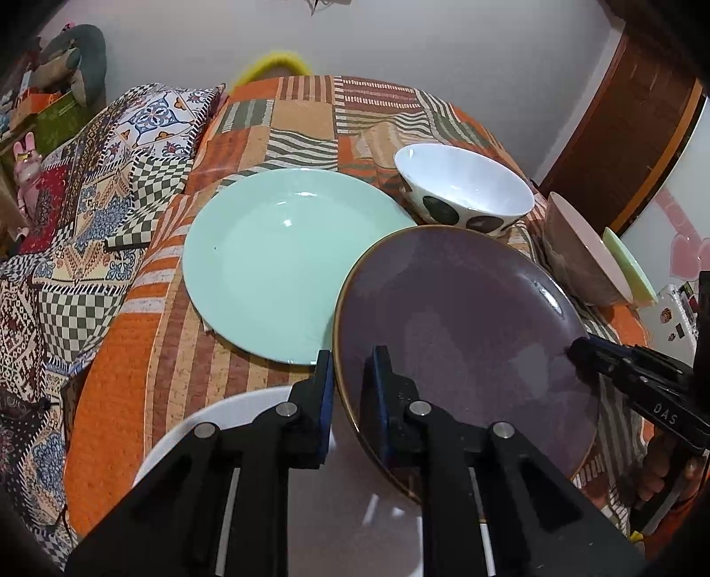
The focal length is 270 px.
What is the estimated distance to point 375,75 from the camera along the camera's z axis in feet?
3.486

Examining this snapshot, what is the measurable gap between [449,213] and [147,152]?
45.7cm

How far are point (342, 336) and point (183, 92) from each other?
606 millimetres

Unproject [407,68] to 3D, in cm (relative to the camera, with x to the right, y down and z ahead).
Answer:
(26.4, -112.3, 104.8)

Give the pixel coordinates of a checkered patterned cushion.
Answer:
(97, 213)

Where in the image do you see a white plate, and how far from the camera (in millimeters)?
(239, 412), 111 millimeters

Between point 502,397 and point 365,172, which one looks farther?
point 365,172

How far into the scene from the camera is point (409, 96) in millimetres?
529

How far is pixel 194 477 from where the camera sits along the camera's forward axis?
45mm

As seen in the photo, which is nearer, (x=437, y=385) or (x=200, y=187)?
(x=437, y=385)

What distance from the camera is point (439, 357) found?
0.485ft

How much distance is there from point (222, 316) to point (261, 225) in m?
0.089

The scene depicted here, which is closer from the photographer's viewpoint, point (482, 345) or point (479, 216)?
point (482, 345)

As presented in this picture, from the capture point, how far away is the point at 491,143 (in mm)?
549

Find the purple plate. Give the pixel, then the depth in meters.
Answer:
(466,328), 0.165 meters

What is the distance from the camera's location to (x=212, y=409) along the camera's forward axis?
0.355 feet

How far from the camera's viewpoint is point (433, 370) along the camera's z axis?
0.464 ft

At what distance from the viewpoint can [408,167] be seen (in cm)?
24.8

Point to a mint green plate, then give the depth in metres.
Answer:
[284,262], 0.190 metres

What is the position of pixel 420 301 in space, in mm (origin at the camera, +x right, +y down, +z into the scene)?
(40, 9, 165)

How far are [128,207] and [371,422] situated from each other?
0.442 metres
